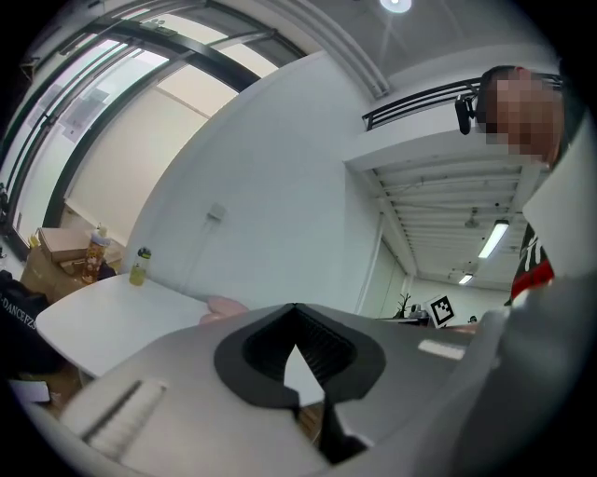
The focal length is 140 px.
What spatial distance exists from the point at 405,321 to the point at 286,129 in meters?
1.337

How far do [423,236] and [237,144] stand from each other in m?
3.545

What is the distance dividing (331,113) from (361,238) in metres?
1.575

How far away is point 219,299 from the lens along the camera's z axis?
72.2 cm

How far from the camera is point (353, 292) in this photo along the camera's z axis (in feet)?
5.423

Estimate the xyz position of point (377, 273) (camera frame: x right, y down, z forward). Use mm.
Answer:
(1552, 717, 2442)

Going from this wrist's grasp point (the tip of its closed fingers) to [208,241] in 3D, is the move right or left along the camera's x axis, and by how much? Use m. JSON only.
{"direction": "left", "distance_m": 0.504}

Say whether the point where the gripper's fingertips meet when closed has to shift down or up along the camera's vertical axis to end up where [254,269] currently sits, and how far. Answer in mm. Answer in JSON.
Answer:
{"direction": "down", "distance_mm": 166}

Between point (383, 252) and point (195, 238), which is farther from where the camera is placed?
point (383, 252)

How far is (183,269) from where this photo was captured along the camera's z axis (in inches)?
25.03

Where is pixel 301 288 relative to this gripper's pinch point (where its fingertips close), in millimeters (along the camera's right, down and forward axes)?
(36, 384, 1026)

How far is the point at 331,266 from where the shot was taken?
135.5 cm

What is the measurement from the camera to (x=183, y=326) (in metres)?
0.376

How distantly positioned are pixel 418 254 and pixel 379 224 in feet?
8.440

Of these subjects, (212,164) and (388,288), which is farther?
(388,288)

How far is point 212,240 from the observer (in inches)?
28.84

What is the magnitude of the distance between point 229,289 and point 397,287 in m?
4.672

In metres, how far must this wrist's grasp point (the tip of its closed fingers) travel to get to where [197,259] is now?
0.803

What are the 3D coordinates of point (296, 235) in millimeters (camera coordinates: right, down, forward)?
(-2, -8, 1080)

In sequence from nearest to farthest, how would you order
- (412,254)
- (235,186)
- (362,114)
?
(235,186), (362,114), (412,254)

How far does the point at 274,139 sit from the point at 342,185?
84.5cm

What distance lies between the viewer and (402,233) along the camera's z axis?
2508 millimetres

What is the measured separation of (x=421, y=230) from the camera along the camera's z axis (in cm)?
229.5

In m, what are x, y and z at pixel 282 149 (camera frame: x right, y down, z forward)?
(-0.108, -0.662, 0.970)

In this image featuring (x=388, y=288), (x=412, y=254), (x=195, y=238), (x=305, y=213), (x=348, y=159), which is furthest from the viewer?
(x=412, y=254)

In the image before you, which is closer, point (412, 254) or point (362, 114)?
point (362, 114)

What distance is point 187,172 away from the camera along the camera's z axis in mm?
621
